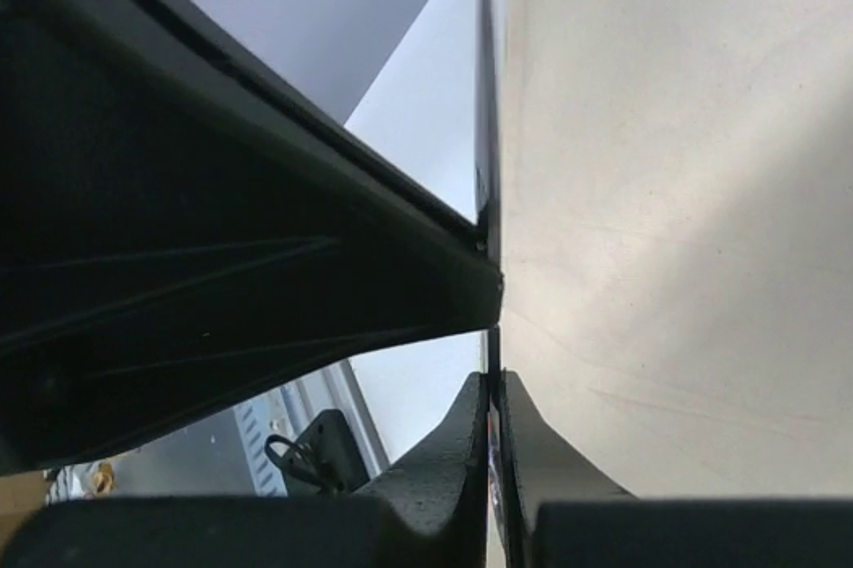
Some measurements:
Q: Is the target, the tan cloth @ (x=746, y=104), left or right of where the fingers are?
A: right
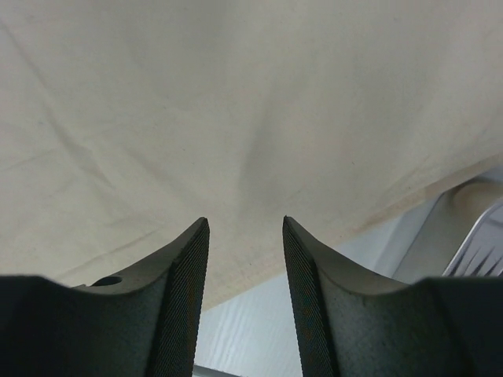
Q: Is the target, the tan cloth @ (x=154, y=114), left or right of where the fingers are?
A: left
